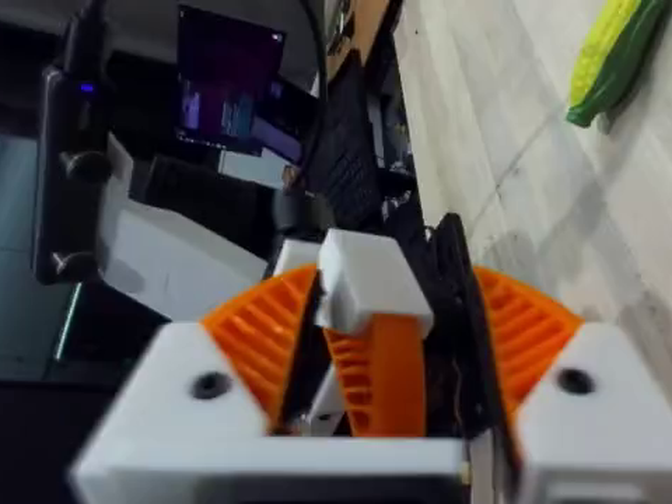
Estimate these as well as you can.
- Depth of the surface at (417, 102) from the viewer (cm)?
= 64.4
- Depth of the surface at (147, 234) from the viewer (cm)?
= 27.8
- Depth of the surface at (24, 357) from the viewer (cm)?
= 385.6
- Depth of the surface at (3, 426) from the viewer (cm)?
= 152.7
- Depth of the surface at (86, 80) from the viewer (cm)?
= 26.1
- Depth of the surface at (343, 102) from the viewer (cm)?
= 82.7
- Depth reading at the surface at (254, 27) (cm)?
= 175.2
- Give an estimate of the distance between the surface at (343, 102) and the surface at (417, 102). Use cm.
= 21.1
